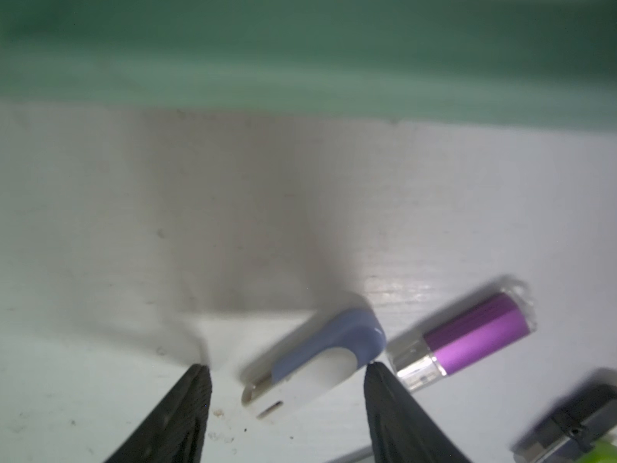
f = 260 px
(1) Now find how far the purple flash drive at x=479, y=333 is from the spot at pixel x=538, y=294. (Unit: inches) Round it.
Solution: 1 inch.
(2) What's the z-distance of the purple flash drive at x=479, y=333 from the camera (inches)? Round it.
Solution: 4 inches.
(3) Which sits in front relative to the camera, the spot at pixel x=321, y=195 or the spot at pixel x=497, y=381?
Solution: The spot at pixel x=321, y=195.
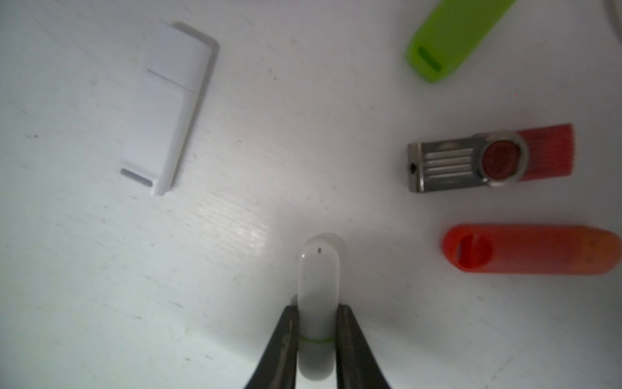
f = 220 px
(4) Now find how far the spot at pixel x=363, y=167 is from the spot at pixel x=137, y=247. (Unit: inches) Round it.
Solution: 4 inches.
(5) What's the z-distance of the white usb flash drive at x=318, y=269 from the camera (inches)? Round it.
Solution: 3 inches.
